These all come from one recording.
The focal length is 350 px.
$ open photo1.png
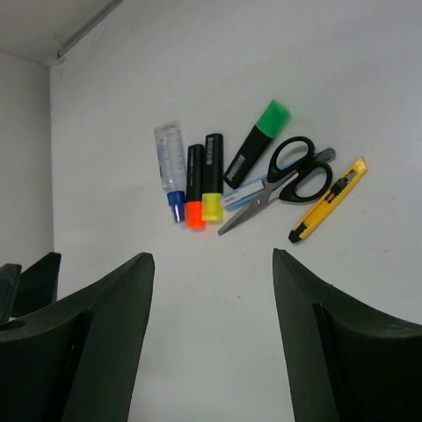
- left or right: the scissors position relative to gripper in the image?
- Right
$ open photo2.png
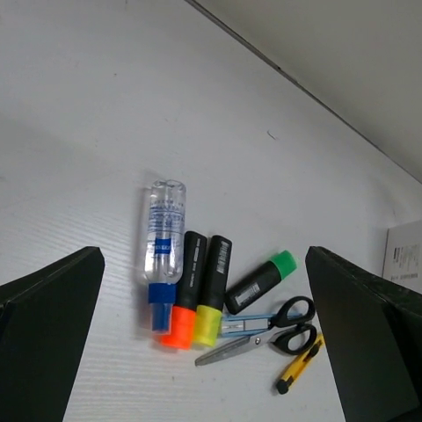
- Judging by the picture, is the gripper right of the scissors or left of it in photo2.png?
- Left
